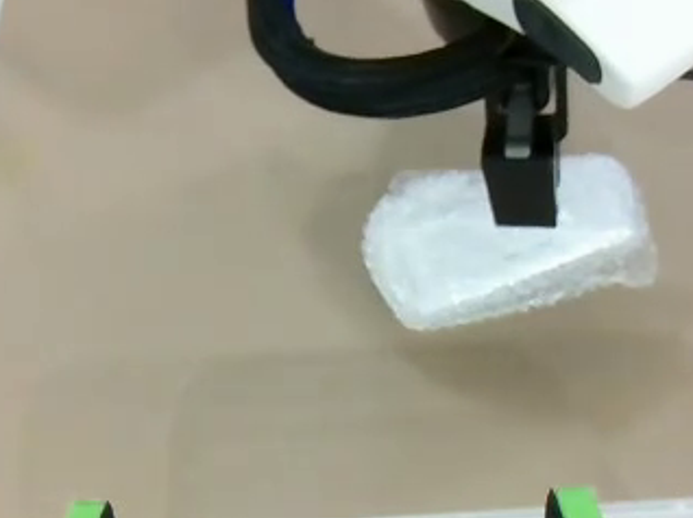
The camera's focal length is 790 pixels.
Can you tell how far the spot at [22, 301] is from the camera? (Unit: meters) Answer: Roughly 0.52 meters from the viewpoint.
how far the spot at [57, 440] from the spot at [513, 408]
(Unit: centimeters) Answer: The distance is about 29 centimeters.
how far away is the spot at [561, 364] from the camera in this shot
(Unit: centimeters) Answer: I'd estimate 47 centimeters.
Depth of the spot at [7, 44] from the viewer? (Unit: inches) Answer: The camera is 24 inches from the spot at [7, 44].
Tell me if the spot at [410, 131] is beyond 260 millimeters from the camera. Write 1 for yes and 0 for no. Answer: 1
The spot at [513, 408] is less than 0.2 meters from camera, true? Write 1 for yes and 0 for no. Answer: 0
